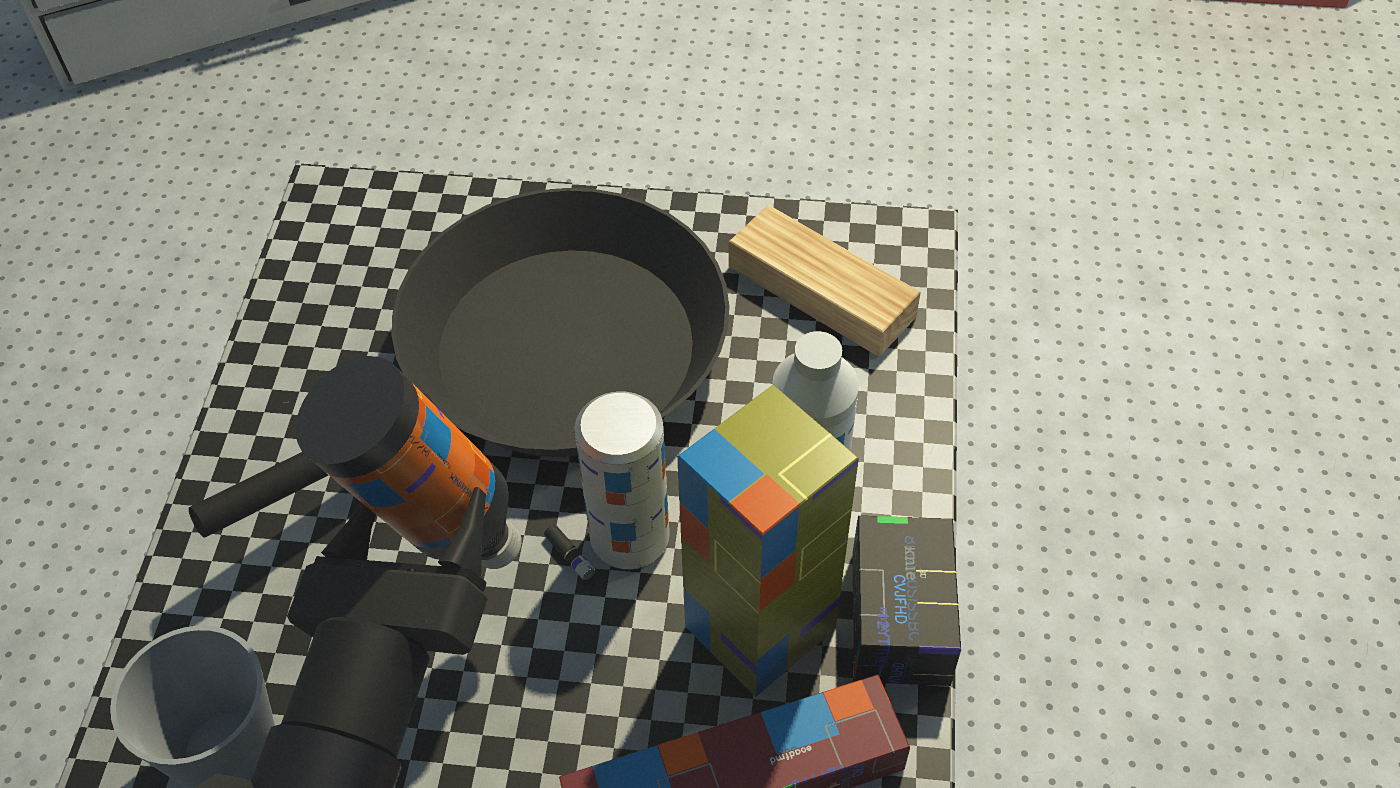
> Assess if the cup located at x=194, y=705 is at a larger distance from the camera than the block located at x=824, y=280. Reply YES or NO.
NO
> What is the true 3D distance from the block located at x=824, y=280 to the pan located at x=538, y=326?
8.4in
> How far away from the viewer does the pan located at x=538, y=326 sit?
42.3in
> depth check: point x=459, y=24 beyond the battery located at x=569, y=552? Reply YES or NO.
YES
